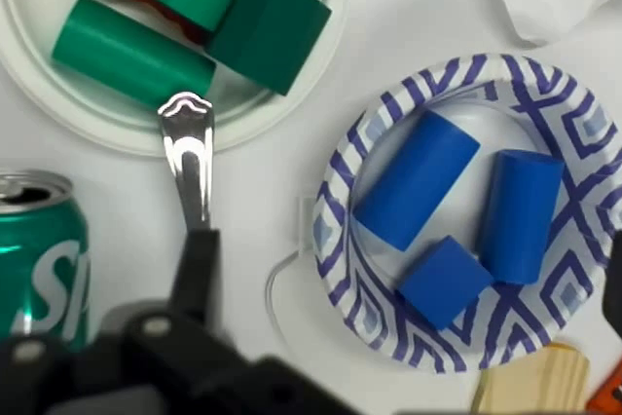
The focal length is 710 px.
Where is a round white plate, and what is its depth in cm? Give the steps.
Pixel: (512, 101)
Opposite edges: (357, 335), (585, 88)
Size in pixels = sqrt((585 - 357)^2 + (335 - 88)^2) = 336 px
Real size ≈ 15.4 cm
Depth = focal length * real size / size in pixels = 710 * 15.4 / 336 = 32.5 cm
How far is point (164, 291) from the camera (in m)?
0.351
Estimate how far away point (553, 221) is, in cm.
36.6
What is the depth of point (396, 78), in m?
0.344
